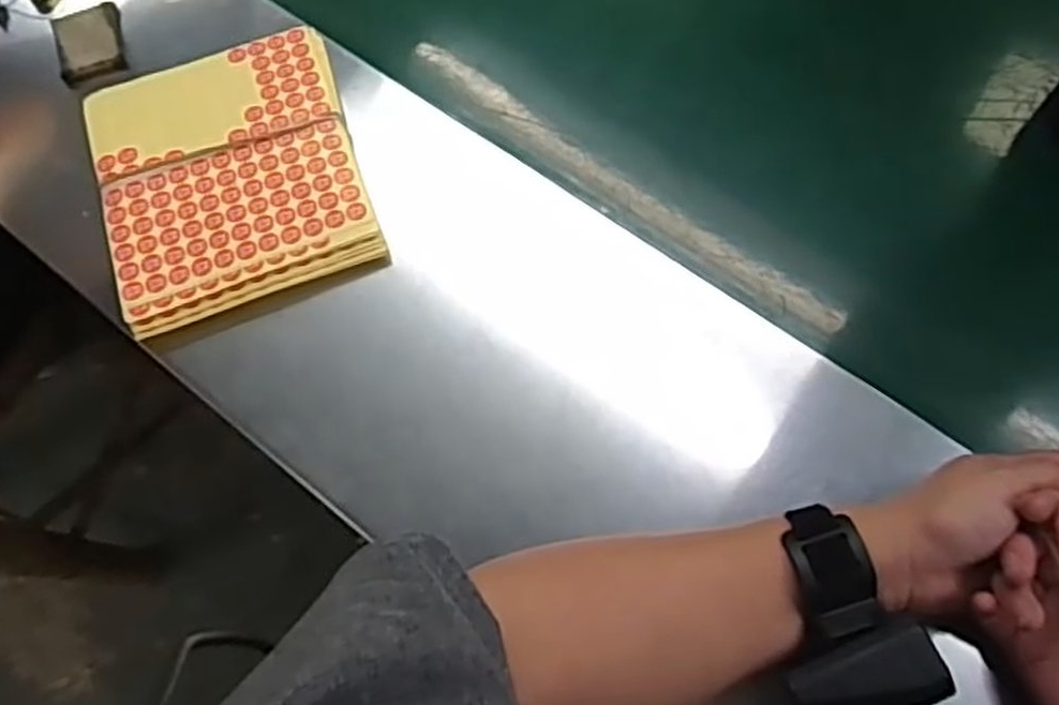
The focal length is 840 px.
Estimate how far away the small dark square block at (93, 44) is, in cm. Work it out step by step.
Edge pixels: (57, 55), (122, 33)
Actual size ≈ 5.1 cm
Apparent size = √((122 - 57)² + (55 - 33)²) = 69 px
Depth = focal length × actual size / apparent size = 840 × 5.1 / 69 = 62.1 cm
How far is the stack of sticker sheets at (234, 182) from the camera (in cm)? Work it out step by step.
Edge pixels: (102, 225), (353, 144)
Actual size ≈ 17.4 cm
Apparent size = √((353 - 102)² + (225 - 144)²) = 264 px
Depth = focal length × actual size / apparent size = 840 × 17.4 / 264 = 55.4 cm
